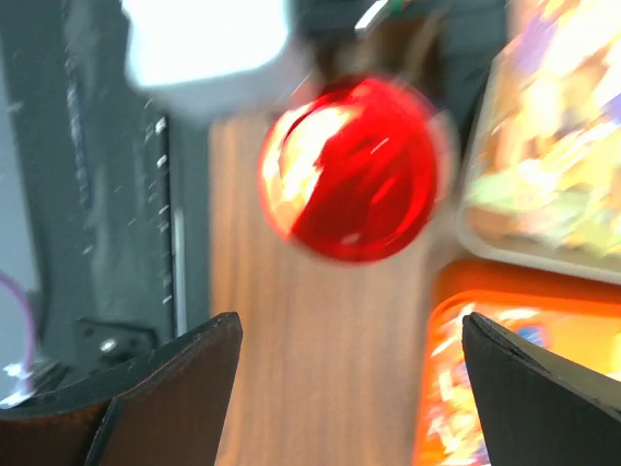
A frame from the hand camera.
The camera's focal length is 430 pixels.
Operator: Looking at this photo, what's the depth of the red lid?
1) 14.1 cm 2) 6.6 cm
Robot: 1
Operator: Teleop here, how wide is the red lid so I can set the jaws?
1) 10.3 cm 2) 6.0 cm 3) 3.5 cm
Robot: 2
